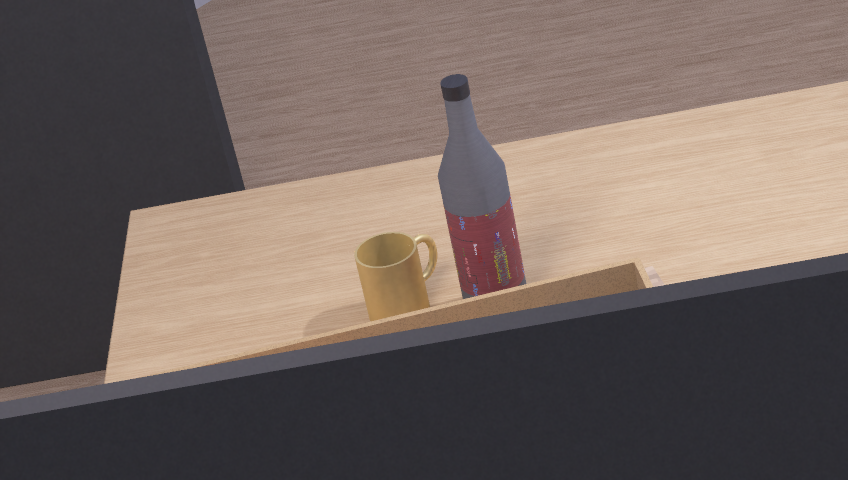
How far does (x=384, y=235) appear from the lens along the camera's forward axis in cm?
218.3

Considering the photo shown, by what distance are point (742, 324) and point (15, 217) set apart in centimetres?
214.7

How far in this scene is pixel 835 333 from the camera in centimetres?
128.3

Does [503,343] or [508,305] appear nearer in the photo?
[503,343]

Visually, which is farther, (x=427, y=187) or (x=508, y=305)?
(x=427, y=187)

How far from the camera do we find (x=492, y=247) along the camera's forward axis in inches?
82.06

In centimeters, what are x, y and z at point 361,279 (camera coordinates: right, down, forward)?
(-7.2, 4.6, 215.7)

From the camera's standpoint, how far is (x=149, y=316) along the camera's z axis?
2288 millimetres

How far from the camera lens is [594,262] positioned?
7.265ft

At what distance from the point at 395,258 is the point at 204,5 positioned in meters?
2.565

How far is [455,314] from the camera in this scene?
2.063 m

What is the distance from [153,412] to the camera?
129.0 cm

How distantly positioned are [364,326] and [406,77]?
6.986ft

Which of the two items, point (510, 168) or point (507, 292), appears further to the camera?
point (510, 168)

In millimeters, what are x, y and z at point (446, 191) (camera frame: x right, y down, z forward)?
(25, -54, 2059)

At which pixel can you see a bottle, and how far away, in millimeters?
[477, 201], 2050 millimeters

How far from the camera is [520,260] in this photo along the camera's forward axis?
83.70 inches

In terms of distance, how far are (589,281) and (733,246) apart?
0.725 ft
